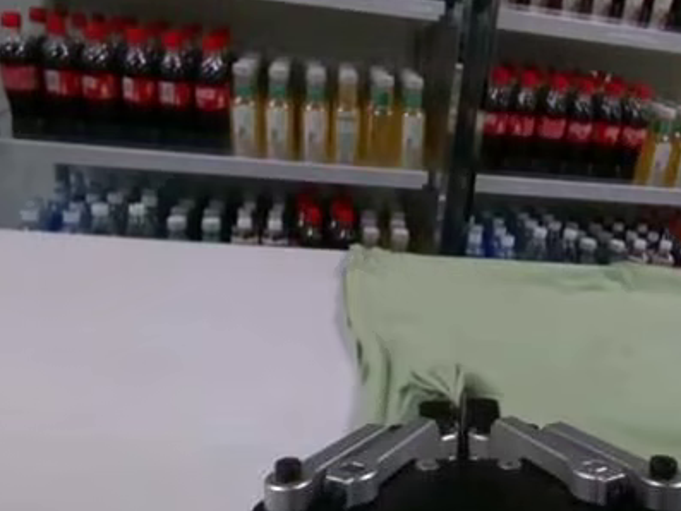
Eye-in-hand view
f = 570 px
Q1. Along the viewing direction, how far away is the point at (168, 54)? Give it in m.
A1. 1.20

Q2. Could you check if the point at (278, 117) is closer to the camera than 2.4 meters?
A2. Yes.

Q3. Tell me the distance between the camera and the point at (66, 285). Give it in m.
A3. 0.49

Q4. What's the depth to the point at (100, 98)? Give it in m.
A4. 1.21

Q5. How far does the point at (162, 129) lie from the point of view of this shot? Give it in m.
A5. 1.25

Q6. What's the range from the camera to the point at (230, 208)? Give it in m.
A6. 1.43

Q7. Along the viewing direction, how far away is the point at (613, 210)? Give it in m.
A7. 1.52

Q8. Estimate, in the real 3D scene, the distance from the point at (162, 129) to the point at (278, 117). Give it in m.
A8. 0.24

